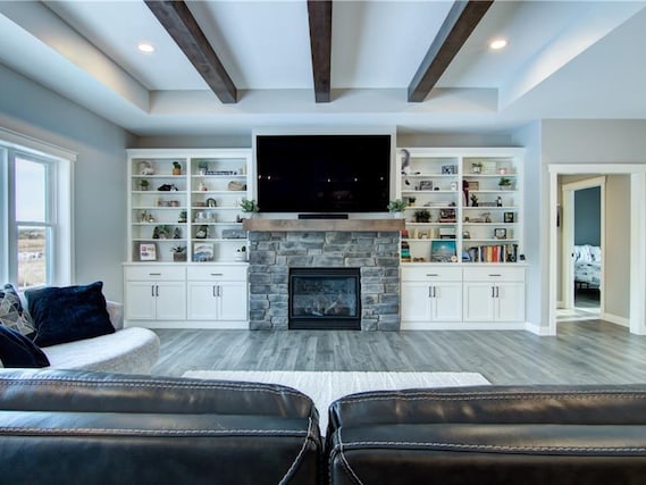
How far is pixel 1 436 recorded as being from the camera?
61 cm

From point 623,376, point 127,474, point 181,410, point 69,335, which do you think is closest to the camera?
point 127,474

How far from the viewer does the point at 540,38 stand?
3.02 metres

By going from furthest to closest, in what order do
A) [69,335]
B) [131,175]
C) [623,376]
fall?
[131,175], [623,376], [69,335]

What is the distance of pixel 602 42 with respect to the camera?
2591mm

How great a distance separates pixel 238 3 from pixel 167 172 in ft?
10.1

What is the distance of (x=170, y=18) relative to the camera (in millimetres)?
2506

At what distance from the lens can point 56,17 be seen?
8.95 ft

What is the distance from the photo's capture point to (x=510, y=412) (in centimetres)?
74

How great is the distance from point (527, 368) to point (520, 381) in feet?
1.27

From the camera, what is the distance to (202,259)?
4983 millimetres

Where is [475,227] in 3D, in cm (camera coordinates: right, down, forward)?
(219, -21, 513)

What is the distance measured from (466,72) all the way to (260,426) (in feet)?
13.2

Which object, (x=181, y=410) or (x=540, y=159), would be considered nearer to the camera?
(x=181, y=410)

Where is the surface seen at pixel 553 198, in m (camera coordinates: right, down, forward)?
(2.86, -0.55, 4.41)

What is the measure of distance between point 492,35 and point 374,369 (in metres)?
3.07

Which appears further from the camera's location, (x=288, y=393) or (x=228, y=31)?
(x=228, y=31)

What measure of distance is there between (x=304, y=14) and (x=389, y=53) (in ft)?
3.18

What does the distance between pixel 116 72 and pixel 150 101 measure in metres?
0.64

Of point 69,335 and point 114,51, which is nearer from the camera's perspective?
point 69,335

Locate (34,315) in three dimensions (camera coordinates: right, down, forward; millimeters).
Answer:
(-2099, 529, 2595)

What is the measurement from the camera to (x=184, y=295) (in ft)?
15.5

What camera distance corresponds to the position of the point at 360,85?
159 inches
